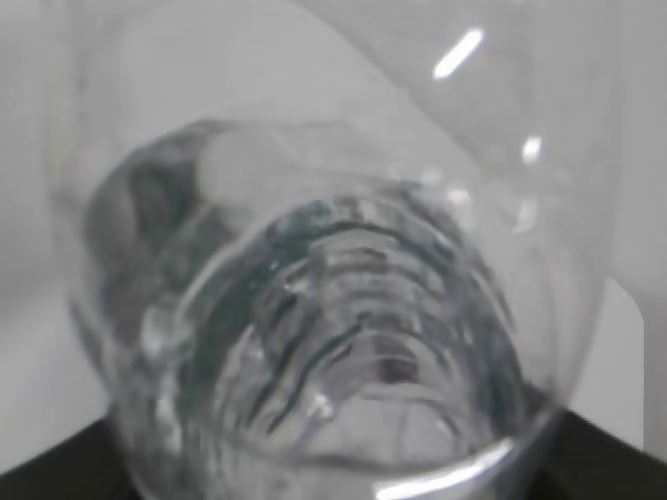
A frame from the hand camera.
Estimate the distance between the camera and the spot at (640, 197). 0.459 m
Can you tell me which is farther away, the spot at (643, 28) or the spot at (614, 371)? the spot at (614, 371)
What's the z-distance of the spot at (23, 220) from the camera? 0.270 m
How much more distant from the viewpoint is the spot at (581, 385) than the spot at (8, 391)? 0.204 m
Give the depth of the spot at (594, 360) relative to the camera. 0.459 m
